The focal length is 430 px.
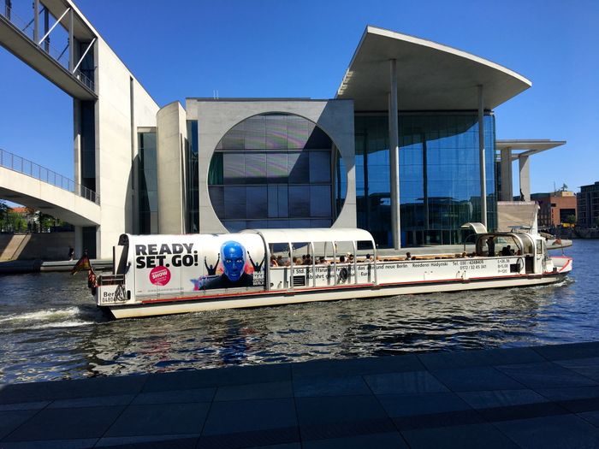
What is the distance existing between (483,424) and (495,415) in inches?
13.8

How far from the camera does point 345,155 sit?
1676 inches

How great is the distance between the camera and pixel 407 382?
617cm

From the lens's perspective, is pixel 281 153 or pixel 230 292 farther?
pixel 281 153

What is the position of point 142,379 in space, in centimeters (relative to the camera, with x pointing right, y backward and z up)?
(-235, -648, -231)

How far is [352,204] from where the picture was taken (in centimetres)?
4266

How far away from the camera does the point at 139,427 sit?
4.97m

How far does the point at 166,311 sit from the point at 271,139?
30070 mm

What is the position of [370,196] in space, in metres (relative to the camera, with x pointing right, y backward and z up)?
(8.49, -51.56, 3.35)

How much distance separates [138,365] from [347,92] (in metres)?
42.2

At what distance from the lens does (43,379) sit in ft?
31.2

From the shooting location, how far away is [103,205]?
40.9m

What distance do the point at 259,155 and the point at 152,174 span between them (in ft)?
44.9

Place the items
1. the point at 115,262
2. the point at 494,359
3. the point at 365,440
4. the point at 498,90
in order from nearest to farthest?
the point at 365,440
the point at 494,359
the point at 115,262
the point at 498,90

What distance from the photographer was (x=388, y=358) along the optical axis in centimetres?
727

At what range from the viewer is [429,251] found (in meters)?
41.9

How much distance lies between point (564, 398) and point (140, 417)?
17.3 feet

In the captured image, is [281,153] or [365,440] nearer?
[365,440]

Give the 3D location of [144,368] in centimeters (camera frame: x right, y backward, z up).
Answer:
(-366, -1024, -339)

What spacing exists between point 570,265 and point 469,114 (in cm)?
3225

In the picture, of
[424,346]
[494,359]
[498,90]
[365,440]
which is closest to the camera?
[365,440]

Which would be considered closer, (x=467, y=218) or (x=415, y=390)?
(x=415, y=390)

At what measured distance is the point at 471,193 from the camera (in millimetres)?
52031
